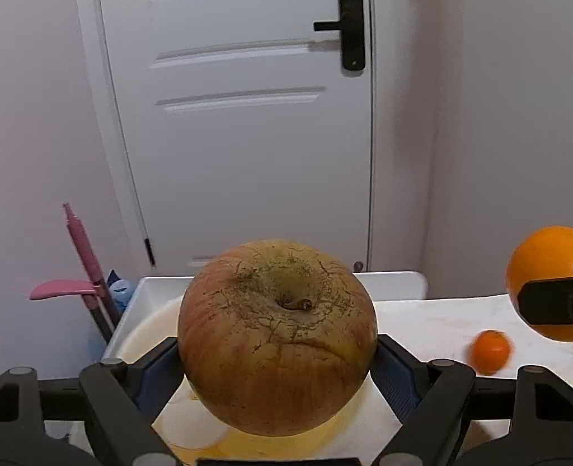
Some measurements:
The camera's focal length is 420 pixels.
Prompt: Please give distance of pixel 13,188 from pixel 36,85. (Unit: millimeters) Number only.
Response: 267

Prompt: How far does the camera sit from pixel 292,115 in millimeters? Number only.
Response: 1173

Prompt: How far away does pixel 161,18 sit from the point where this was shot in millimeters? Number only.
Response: 1029

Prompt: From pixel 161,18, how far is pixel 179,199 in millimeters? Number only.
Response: 576

